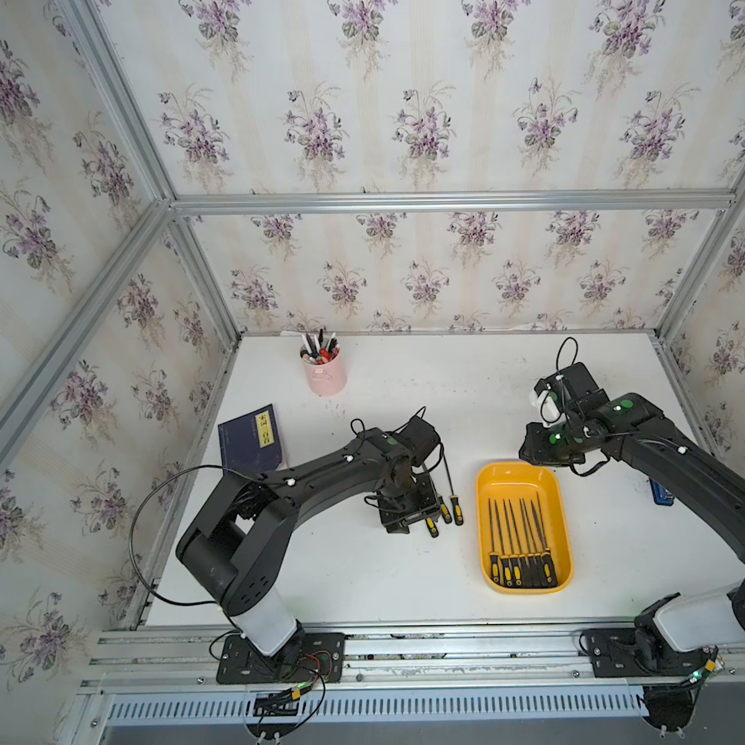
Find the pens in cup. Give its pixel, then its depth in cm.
(317, 350), 106.1 cm
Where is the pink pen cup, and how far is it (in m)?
(328, 378), 1.038 m
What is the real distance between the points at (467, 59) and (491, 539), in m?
0.875
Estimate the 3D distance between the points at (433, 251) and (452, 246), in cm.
4.9
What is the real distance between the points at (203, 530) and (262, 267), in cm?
78.6
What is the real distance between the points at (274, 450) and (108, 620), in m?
0.396
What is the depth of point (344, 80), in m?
0.816
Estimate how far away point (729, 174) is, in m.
0.947
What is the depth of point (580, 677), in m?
0.734
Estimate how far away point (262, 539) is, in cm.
44.8
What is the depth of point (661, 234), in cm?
105.9
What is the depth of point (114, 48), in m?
0.761
